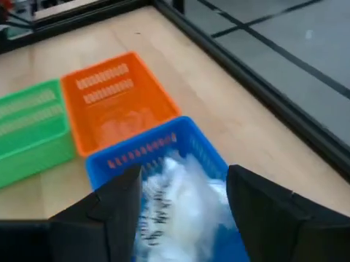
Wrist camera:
proximity winner the spot at (x=106, y=68) vs the white packets at (x=180, y=207)	white packets at (x=180, y=207)
distance camera to the spot at (x=254, y=80) (cm)	33.3
the spot at (x=119, y=80) distance from viewpoint (cm)	35.0
farthest of the spot at (x=250, y=232) and the spot at (x=289, y=46)	spot at (x=289, y=46)
